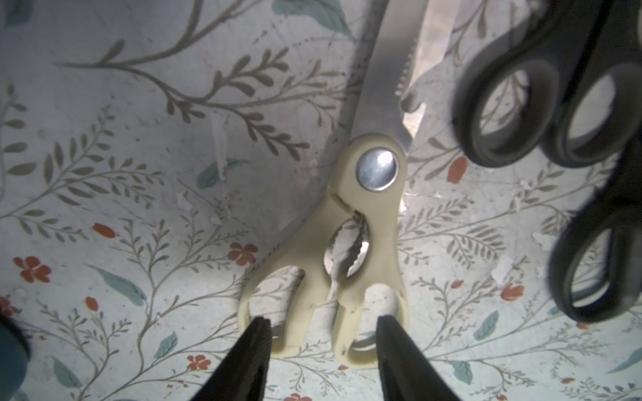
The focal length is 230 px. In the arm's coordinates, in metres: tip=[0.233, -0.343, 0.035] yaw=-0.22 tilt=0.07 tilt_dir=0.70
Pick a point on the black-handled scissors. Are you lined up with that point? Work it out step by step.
Black-handled scissors: at (582, 45)
Spot straight below the gripper: (319, 289)
Error right in the picture ≈ 0.085 m
Error up in the picture ≈ 0.098 m
Picture right, in the arm's axes = (cos(yaw), sin(yaw)) = (cos(-0.22), sin(-0.22)) = (0.976, -0.218)
Picture up, in the arm's axes = (-sin(yaw), cos(yaw)) = (0.218, 0.976)
Move = error right × picture right + error up × picture up = 0.085 × (0.976, -0.218) + 0.098 × (0.218, 0.976) = (0.104, 0.077) m
New position = tip + move = (0.233, -0.343) + (0.104, 0.077) = (0.337, -0.266) m
Length of the move = √(0.104² + 0.077²) = 0.129 m
Lined up (within 0.02 m)? 0.129 ≥ 0.02, so no
